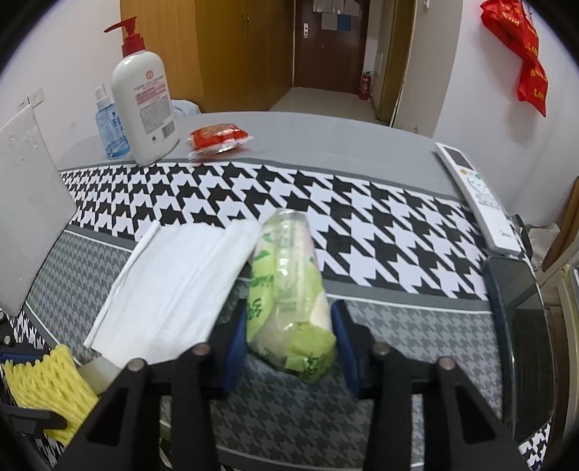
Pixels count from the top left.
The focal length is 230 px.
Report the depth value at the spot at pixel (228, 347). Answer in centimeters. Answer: 7.8 centimeters
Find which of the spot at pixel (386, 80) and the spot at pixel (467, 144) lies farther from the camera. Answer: the spot at pixel (386, 80)
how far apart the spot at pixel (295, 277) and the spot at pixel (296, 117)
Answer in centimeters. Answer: 29.4 centimeters
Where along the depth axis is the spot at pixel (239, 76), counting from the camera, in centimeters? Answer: 145.5 centimeters
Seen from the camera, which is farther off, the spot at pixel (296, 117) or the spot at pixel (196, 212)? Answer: the spot at pixel (296, 117)
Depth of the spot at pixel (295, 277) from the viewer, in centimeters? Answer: 10.3 centimeters
